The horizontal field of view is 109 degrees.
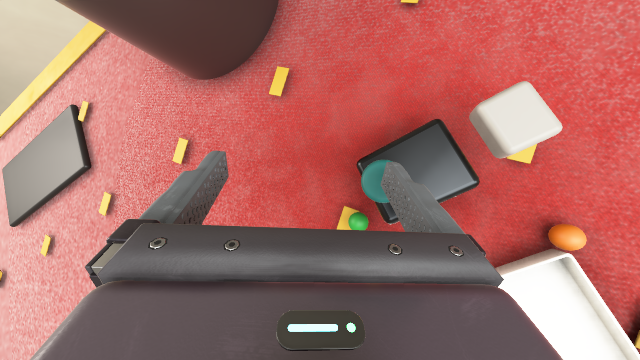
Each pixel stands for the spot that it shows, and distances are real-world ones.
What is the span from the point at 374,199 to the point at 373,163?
3.0 centimetres

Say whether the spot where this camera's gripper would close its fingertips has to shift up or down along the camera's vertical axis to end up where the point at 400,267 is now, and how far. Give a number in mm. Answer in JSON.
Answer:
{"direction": "down", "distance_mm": 33}

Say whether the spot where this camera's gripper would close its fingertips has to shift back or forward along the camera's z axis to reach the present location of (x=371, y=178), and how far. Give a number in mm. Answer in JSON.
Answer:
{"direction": "forward", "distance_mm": 26}

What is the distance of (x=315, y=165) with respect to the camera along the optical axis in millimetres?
334

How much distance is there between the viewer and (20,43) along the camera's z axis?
1304 millimetres

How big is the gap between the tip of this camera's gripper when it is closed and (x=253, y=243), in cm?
9.8

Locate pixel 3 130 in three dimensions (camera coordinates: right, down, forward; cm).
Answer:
(-87.0, -13.6, 63.1)

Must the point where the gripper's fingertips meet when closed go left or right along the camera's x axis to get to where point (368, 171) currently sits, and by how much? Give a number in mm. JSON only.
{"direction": "right", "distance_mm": 49}

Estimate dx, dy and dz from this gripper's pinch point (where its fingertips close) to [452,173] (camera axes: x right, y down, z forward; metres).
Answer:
(0.137, 0.001, 0.059)

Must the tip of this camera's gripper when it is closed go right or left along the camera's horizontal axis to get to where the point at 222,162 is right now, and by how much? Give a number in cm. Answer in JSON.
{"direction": "left", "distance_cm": 5.4}

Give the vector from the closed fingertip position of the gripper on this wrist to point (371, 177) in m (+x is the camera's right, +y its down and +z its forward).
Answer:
(0.051, 0.006, 0.026)

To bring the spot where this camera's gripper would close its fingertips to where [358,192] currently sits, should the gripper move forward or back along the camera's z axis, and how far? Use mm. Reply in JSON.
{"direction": "forward", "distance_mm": 147}

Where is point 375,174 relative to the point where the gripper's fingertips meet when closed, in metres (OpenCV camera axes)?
(0.054, 0.003, 0.025)

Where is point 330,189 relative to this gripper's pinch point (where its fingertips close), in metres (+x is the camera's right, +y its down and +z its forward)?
(0.023, 0.021, 0.160)

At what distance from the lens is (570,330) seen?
0.229 m

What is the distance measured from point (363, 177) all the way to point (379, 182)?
0.54 inches

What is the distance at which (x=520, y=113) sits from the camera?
7.08 inches

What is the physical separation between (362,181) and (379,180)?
0.014m

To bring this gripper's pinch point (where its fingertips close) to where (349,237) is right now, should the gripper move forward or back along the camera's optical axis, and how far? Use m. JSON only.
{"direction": "back", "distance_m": 0.088}

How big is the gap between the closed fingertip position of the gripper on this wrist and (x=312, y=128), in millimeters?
189
